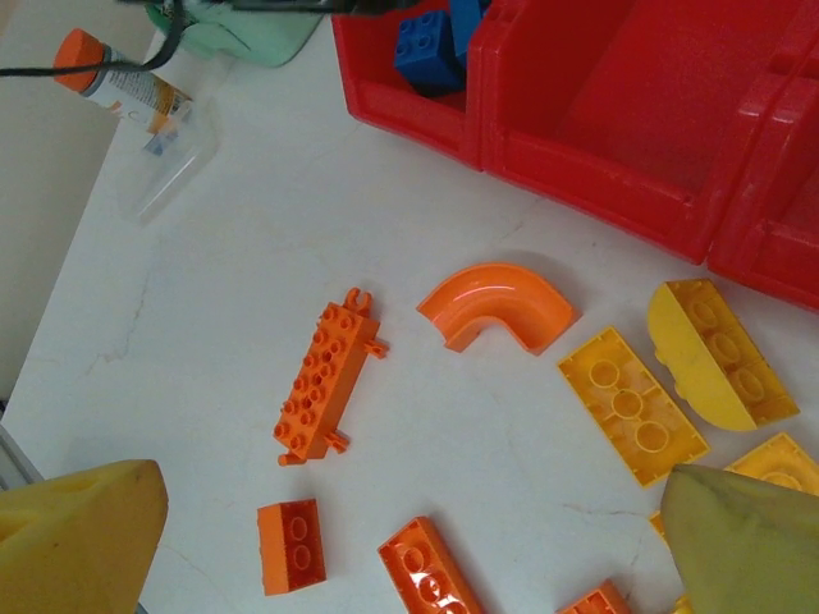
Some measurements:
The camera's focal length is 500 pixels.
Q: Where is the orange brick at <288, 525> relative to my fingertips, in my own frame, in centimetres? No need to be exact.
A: 7 centimetres left, then 17 centimetres down, then 13 centimetres forward.
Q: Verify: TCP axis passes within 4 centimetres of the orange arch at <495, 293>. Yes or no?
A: No.
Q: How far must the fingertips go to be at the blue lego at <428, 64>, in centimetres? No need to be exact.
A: 28 centimetres.
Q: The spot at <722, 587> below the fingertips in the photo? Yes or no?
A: Yes.
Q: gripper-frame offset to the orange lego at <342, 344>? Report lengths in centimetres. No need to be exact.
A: 4 centimetres left, then 9 centimetres down, then 20 centimetres forward.
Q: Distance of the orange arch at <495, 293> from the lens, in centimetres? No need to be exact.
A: 27 centimetres.
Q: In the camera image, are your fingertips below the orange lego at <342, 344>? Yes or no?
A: Yes.
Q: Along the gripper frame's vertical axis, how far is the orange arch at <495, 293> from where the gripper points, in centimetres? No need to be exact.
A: 4 centimetres down.
